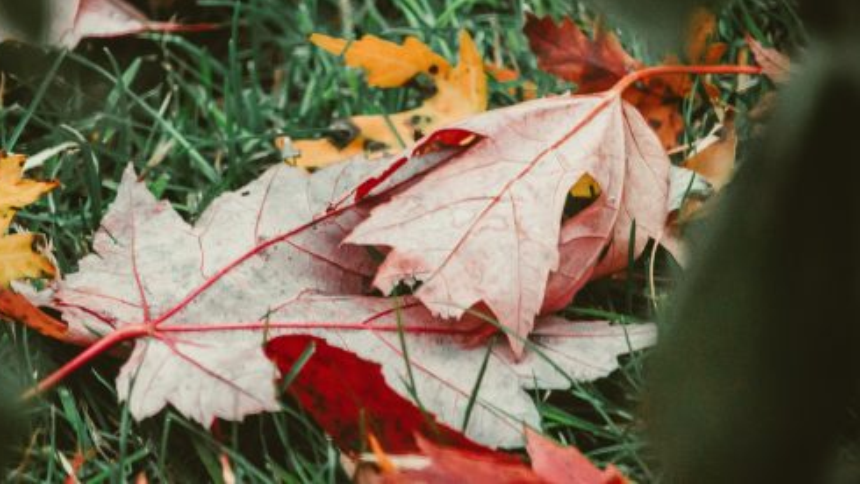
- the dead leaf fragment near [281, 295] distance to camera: 36.5 centimetres
